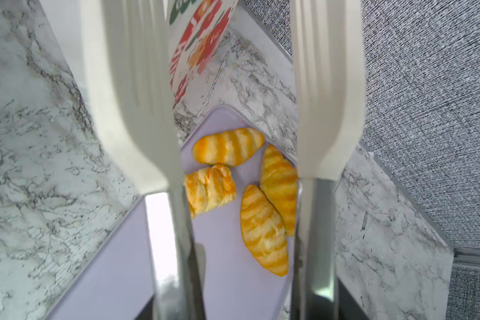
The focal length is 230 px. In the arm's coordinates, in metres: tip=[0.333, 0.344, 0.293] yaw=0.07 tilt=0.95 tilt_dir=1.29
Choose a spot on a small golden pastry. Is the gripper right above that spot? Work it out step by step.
Small golden pastry: pixel (261, 222)
Where the gripper would land: (168, 245)
Gap right in the picture ≈ 0.126 m
Gap up in the picture ≈ 0.028 m
Picture right, in the arm's axes = (cos(yaw), sin(yaw)) = (cos(0.07), sin(0.07)) = (0.998, 0.070)
Picture up, in the arm's axes = (-sin(yaw), cos(yaw)) = (-0.070, 0.998)
Move = gap right · picture right + gap up · picture up = 0.126 · (0.998, 0.070) + 0.028 · (-0.070, 0.998) = (0.124, 0.037) m
Target = tip + move = (0.333, 0.344) + (0.124, 0.037) = (0.457, 0.381) m
Length of the move = √(0.124² + 0.037²) = 0.129 m
Lined up (within 0.02 m)? 0.129 ≥ 0.02, so no
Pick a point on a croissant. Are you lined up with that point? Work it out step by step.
Croissant: pixel (210, 187)
Where the gripper would land: (168, 245)
Gap right in the picture ≈ 0.042 m
Gap up in the picture ≈ 0.072 m
Picture right, in the arm's axes = (cos(yaw), sin(yaw)) = (cos(0.07), sin(0.07)) = (0.998, 0.070)
Picture up, in the arm's axes = (-sin(yaw), cos(yaw)) = (-0.070, 0.998)
Move = gap right · picture right + gap up · picture up = 0.042 · (0.998, 0.070) + 0.072 · (-0.070, 0.998) = (0.037, 0.075) m
Target = tip + move = (0.333, 0.344) + (0.037, 0.075) = (0.370, 0.419) m
Length of the move = √(0.037² + 0.075²) = 0.084 m
Lined up (within 0.02 m)? 0.084 ≥ 0.02, so no
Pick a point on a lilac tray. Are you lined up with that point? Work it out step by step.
Lilac tray: pixel (96, 309)
Where the gripper would land: (168, 245)
Gap right in the picture ≈ -0.074 m
Gap up in the picture ≈ -0.063 m
Picture right, in the arm's axes = (cos(yaw), sin(yaw)) = (cos(0.07), sin(0.07)) = (0.998, 0.070)
Picture up, in the arm's axes = (-sin(yaw), cos(yaw)) = (-0.070, 0.998)
Move = gap right · picture right + gap up · picture up = -0.074 · (0.998, 0.070) + (-0.063) · (-0.070, 0.998) = (-0.069, -0.068) m
Target = tip + move = (0.333, 0.344) + (-0.069, -0.068) = (0.264, 0.276) m
Length of the move = √((-0.069)² + (-0.068)²) = 0.097 m
Lined up (within 0.02 m)? 0.097 ≥ 0.02, so no
